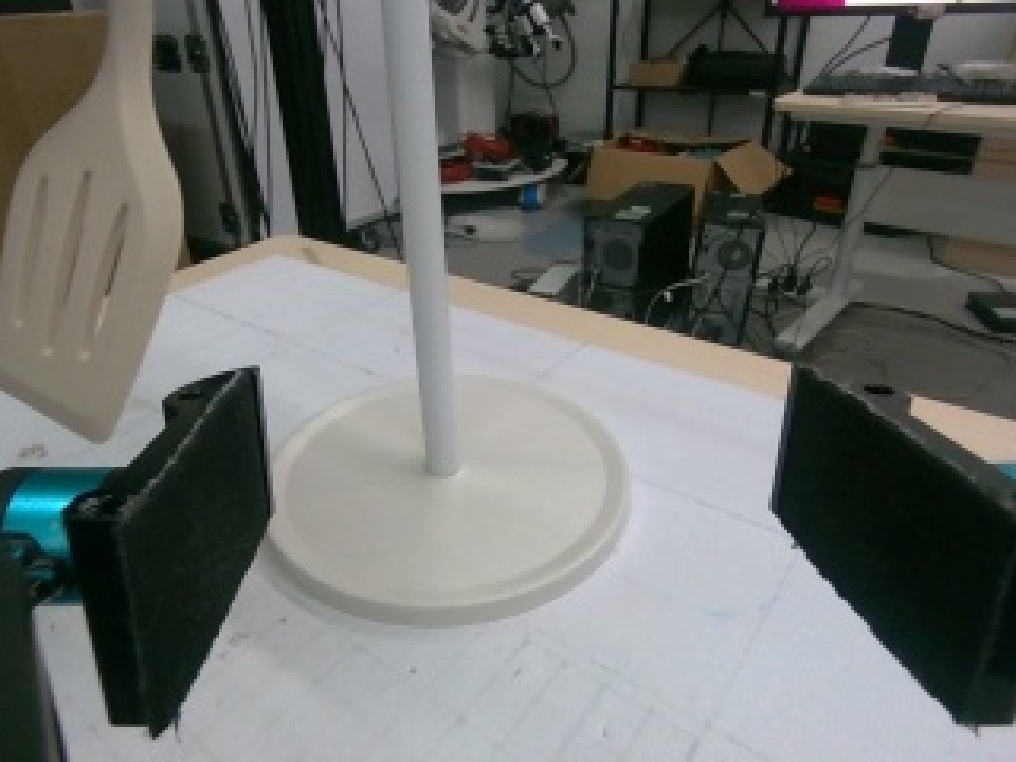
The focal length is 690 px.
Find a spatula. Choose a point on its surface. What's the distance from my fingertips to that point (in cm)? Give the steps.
Where the fingertips would meet: at (505, 420), depth ≈ 11.2 cm
Spatula: at (96, 207), depth ≈ 18.2 cm
Forward = object depth - fingertip depth = 18.2 - 11.2 = 7.0 cm
Right of the fingertips ≈ -10.3 cm
Down from the fingertips ≈ -5.2 cm
Straight-line distance = √(forward² + right² + down²) = √(7.0² + (-10.3)² + (-5.2)²) = 13.5 cm
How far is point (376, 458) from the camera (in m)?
0.411
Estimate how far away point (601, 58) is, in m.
3.321
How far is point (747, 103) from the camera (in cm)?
302.5
